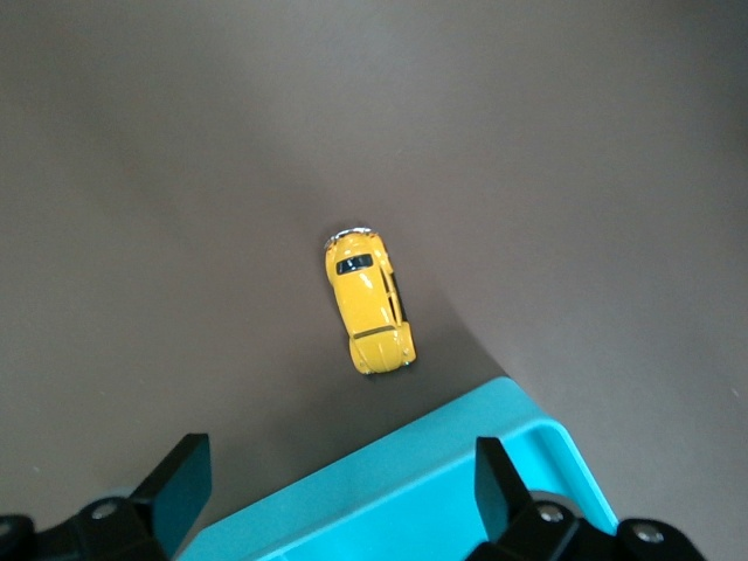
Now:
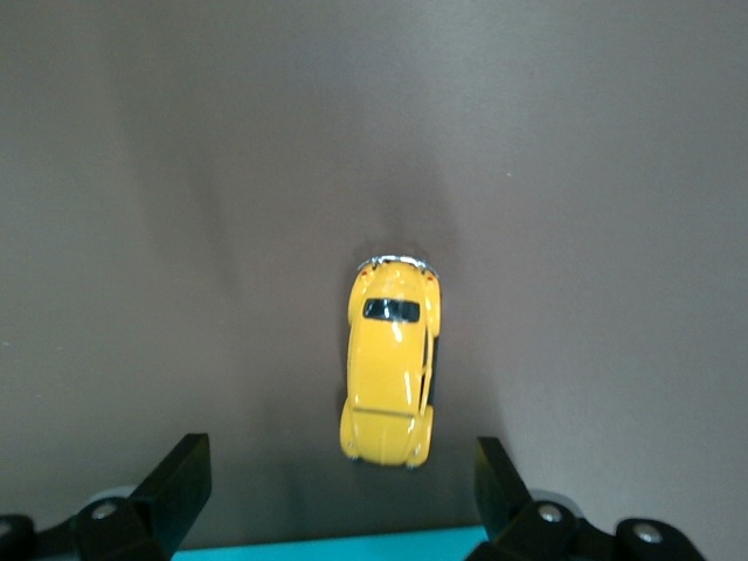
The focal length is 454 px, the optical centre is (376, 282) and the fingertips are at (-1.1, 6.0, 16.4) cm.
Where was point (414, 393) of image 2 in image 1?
[387, 311]
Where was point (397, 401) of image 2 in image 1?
[378, 320]
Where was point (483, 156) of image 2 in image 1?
[377, 145]
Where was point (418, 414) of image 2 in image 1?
[397, 325]
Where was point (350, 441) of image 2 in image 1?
[360, 362]
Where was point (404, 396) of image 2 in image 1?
[382, 316]
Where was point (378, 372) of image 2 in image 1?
[359, 306]
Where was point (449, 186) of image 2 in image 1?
[363, 173]
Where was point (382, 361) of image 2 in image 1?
[360, 298]
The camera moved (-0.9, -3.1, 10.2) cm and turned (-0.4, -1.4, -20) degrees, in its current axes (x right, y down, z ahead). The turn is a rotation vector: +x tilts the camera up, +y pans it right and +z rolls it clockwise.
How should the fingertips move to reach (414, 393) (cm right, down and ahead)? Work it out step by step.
Match in image 1: (387, 311)
Lens distortion: small
Corrected for the turn = (387, 311) rotated by (0.4, 1.4, 20) degrees = (388, 312)
Shift in y = 312 - 393 = -81 px
Pixels from centre = 312 - 282 = 30 px
Depth = (focal length · move down - pixels from centre · move ahead) / shift = (454 · (-3.1) - 30 · 10.2) / (-81) = (-1407.4 - 306) / (-81) = -1713.4 / (-81) = 21.2 cm
Right of the camera = (x - centre x) · depth / focal length = (414 - 376) · 21.2 / 454 = 1.8 cm
Down from the camera = (y - centre y) · depth / focal length = (393 - 282) · 21.2 / 454 = 5.2 cm
From the fingertips = (right, down, depth) - fingertips = (1.8, 5.2, 21.2) - (-1.1, 6.0, 16.4) = (2.9, -0.8, 4.8) cm
Between the fingers? no
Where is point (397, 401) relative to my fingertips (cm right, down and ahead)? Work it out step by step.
Match in image 1: (378, 320)
Lens distortion: small
Corrected for the turn = (378, 320) rotated by (0.4, 1.4, 20) degrees = (376, 317)
Shift in y = 317 - 401 = -84 px
Pixels from centre = 317 - 282 = 35 px
Depth = (focal length · move down - pixels from centre · move ahead) / shift = (454 · (-3.1) - 35 · 10.2) / (-84) = (-1407.4 - 357) / (-84) = -1764.4 / (-84) = 21.0 cm
Right of the camera = (x - centre x) · depth / focal length = (397 - 376) · 21.0 / 454 = 1.0 cm
Down from the camera = (y - centre y) · depth / focal length = (401 - 282) · 21.0 / 454 = 5.5 cm
From the fingertips = (right, down, depth) - fingertips = (1.0, 5.5, 21.0) - (-1.1, 6.0, 16.4) = (2.1, -0.5, 4.6) cm
Between the fingers? no
